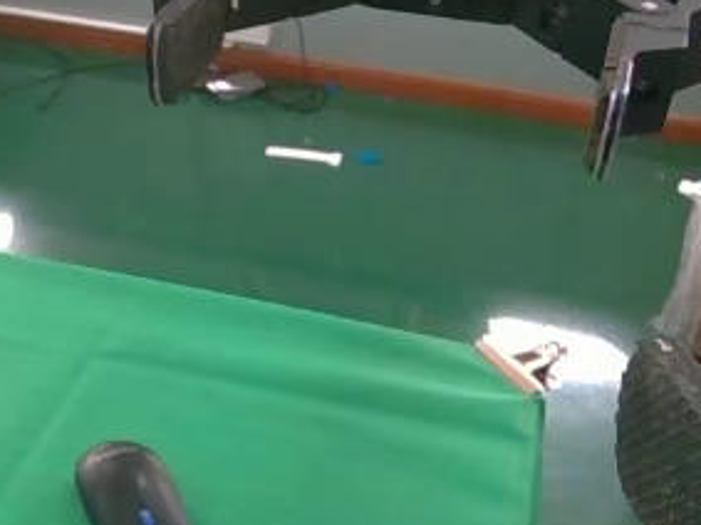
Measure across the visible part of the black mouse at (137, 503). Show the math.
Physical span ≈ 5.7 cm
Edge pixels: (90, 521), (176, 489)
Span in the image = √((176 − 90)² + (521 − 489)²) = 92 px
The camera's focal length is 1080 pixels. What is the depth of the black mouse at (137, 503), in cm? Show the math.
Distance from the camera = focal length × physical span / span in the image = 1080 × 5.7 / 92 = 66.9 cm
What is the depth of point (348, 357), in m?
0.862
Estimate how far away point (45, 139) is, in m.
3.048
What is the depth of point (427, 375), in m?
0.846
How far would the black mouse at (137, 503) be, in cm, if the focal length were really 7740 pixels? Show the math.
Distance from the camera = focal length × physical span / span in the image = 7740 × 5.7 / 92 = 479.5 cm
